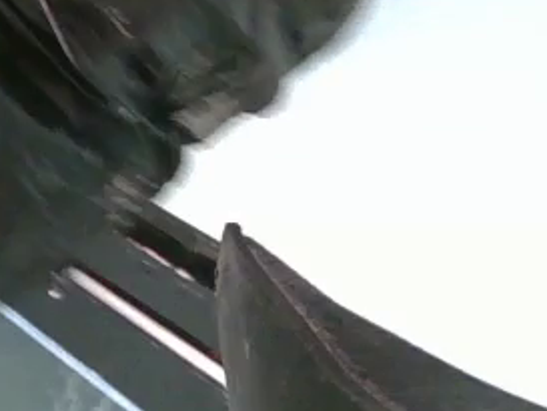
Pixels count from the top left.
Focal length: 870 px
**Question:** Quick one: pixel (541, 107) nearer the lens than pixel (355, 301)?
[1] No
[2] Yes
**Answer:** [2] Yes

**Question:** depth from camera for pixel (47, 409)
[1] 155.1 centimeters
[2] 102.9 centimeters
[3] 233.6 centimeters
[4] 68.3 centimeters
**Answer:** [4] 68.3 centimeters

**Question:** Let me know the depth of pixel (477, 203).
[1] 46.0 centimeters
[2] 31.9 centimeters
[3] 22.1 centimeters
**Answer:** [1] 46.0 centimeters

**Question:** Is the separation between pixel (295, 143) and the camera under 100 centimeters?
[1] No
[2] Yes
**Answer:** [2] Yes

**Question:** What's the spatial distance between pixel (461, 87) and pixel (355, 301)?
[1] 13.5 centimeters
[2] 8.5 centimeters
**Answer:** [1] 13.5 centimeters

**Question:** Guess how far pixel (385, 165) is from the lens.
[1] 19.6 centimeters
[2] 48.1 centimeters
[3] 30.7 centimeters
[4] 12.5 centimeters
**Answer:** [2] 48.1 centimeters

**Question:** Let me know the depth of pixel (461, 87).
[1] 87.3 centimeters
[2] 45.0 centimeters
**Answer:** [2] 45.0 centimeters

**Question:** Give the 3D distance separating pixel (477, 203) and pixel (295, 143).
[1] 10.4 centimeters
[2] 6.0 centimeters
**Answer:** [1] 10.4 centimeters

